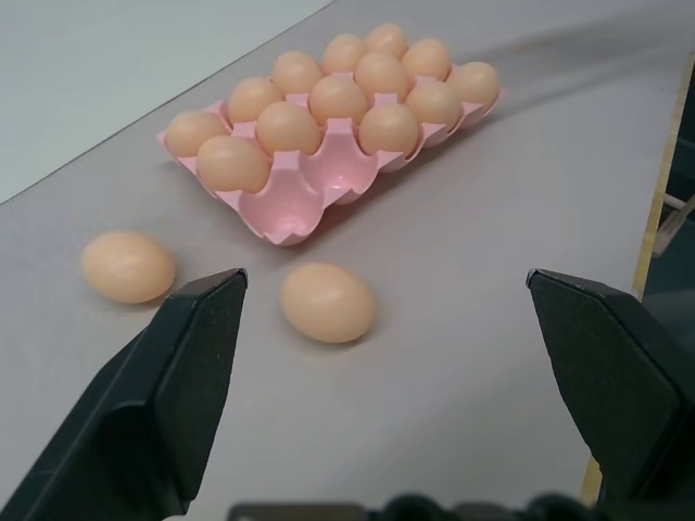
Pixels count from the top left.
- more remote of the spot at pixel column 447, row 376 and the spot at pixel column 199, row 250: spot at pixel column 199, row 250
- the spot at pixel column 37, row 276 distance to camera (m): 0.244
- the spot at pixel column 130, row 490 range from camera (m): 0.061
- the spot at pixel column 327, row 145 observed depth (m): 0.276
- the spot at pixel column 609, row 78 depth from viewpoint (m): 0.383
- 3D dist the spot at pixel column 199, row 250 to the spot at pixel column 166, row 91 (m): 0.191
